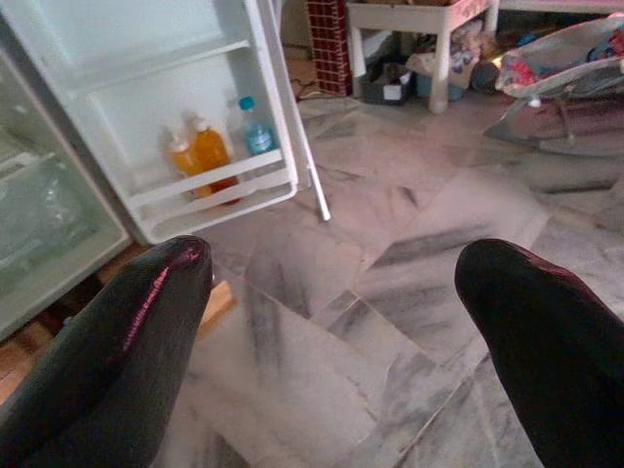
**Question:** Going by depth from the camera, is the surface at (x=19, y=31) the nearer one relative to the surface at (x=344, y=282)?
**Answer:** yes

**Question:** Estimate depth: the surface at (x=451, y=27).
**Answer:** 146.7 centimeters

**Question:** Tell me if the surface at (x=133, y=67) is nearer to the camera than 30 centimeters.
**Answer:** no

